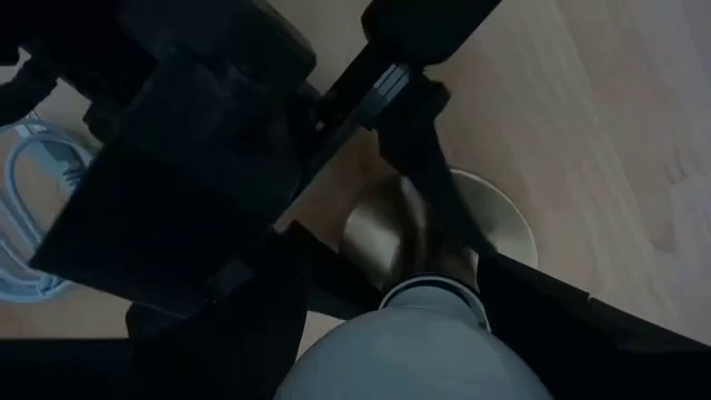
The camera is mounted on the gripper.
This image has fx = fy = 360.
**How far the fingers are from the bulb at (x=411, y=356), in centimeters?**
4.7

